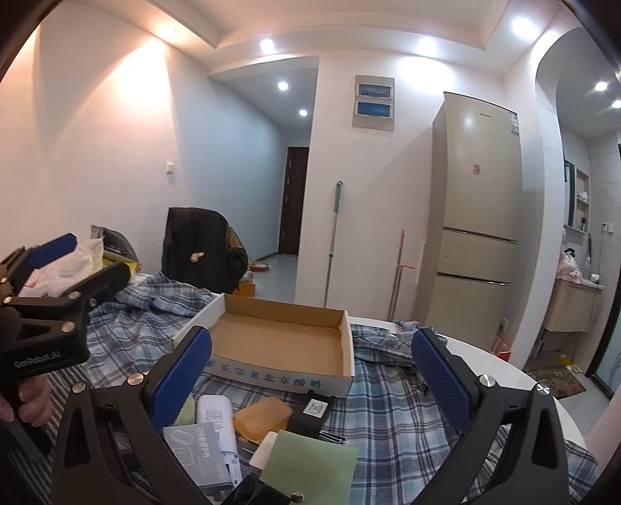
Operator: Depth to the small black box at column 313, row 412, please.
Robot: 0.21m.
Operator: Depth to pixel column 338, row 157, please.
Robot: 1.69m.
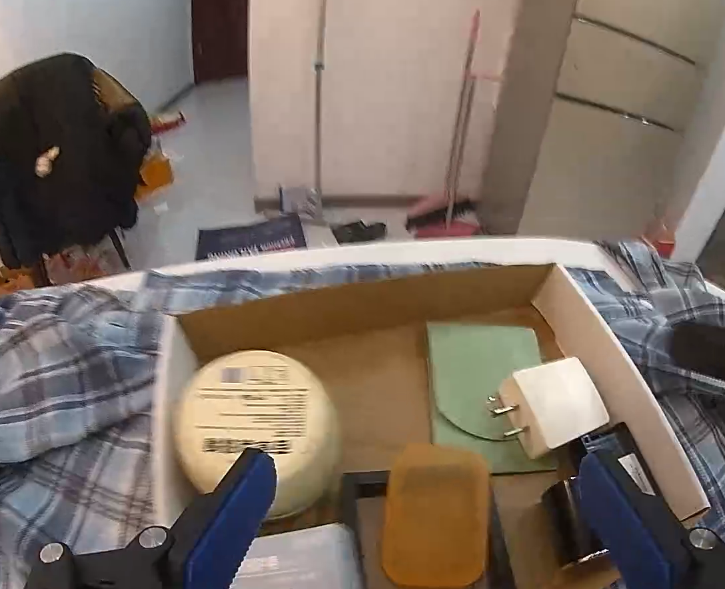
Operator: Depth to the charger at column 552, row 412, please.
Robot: 0.19m.
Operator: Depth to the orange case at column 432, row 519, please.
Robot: 0.14m.
